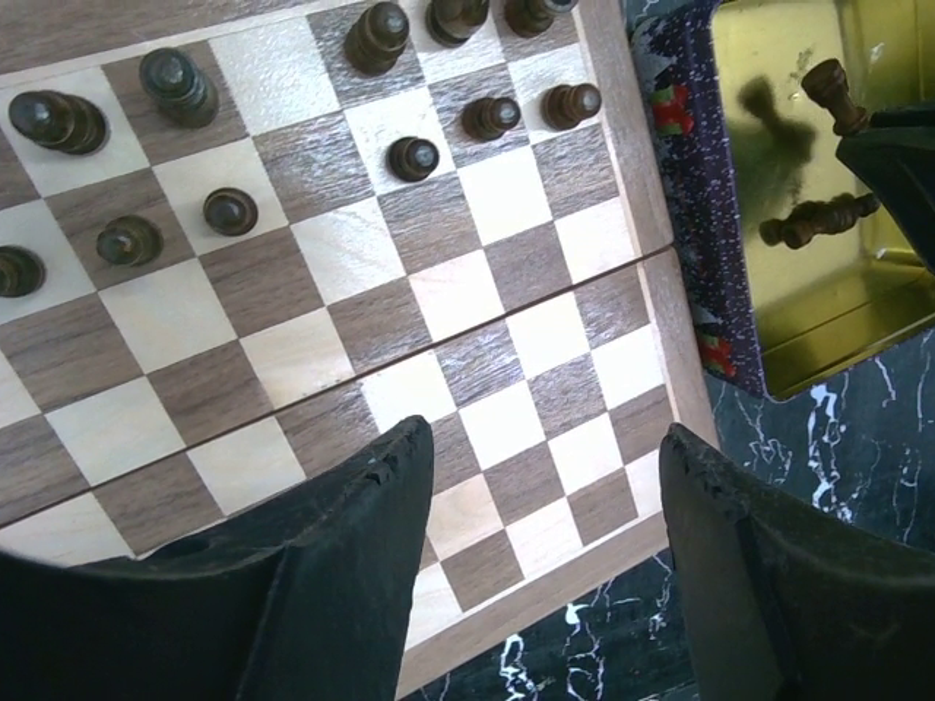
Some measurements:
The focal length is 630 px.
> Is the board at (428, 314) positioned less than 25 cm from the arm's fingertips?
yes
